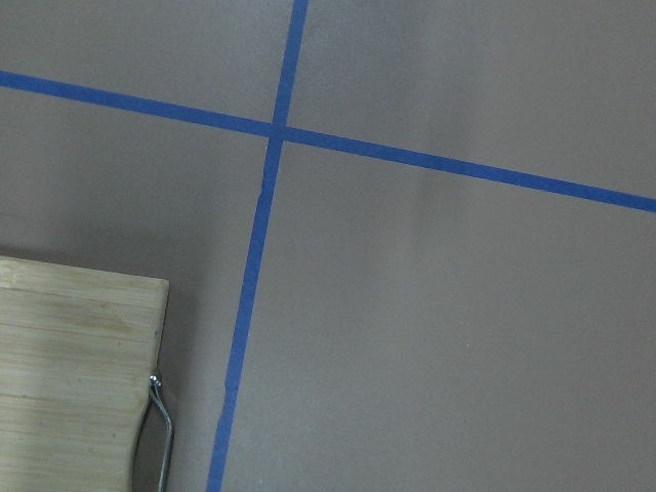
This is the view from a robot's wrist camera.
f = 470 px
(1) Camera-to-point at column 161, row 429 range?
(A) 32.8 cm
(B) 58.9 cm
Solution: (A) 32.8 cm
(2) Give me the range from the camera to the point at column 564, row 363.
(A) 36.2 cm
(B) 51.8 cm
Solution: (A) 36.2 cm
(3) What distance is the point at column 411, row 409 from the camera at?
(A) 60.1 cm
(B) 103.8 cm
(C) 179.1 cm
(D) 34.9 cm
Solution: (D) 34.9 cm
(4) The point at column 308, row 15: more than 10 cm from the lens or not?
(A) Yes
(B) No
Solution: (A) Yes
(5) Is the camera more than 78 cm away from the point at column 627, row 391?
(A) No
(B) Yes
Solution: (A) No
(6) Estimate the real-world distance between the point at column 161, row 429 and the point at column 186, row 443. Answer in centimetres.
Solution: 1.9 cm
